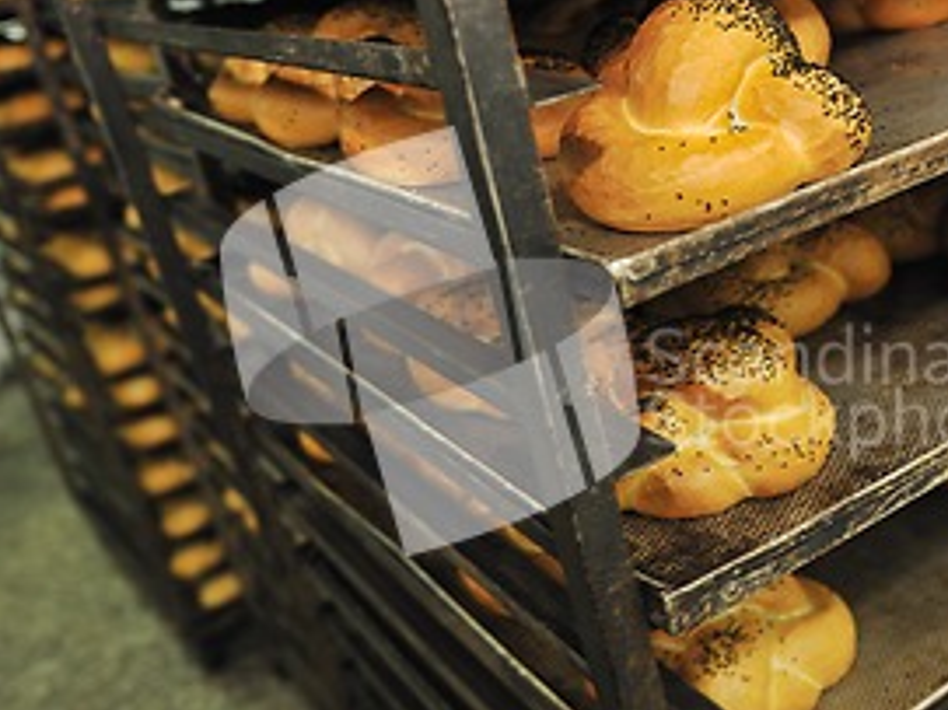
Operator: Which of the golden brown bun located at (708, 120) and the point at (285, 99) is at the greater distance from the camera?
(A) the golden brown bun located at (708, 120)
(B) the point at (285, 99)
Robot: (B)
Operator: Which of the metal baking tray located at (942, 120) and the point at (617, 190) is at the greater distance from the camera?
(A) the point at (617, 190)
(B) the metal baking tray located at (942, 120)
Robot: (B)
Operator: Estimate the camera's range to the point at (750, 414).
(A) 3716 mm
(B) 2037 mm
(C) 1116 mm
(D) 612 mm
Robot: (D)
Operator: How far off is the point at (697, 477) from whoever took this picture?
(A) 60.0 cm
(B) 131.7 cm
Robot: (A)
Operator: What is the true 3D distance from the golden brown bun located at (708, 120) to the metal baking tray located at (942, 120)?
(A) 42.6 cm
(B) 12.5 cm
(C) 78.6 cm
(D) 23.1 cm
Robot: (B)
